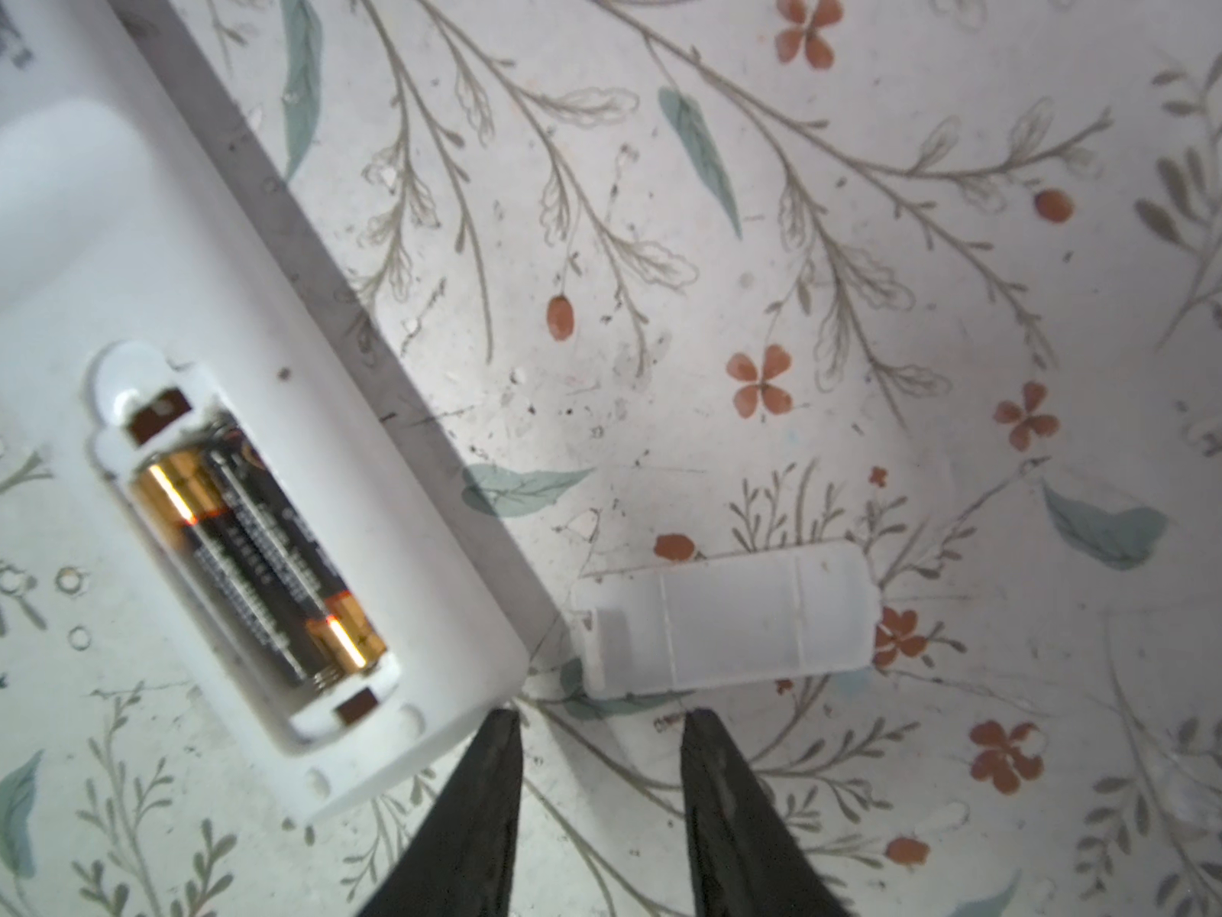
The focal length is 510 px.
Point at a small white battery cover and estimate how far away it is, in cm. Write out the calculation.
Location: (726, 620)
Edges: (572, 640), (880, 601)
Size in pixels = √((880 − 572)² + (640 − 601)²) = 310 px
True size ≈ 6.5 cm
Distance from the camera = focal length × true size ÷ size in pixels = 510 × 6.5 ÷ 310 = 10.7 cm
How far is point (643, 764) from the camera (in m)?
0.111
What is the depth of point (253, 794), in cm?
11.2
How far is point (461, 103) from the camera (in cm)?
9.8
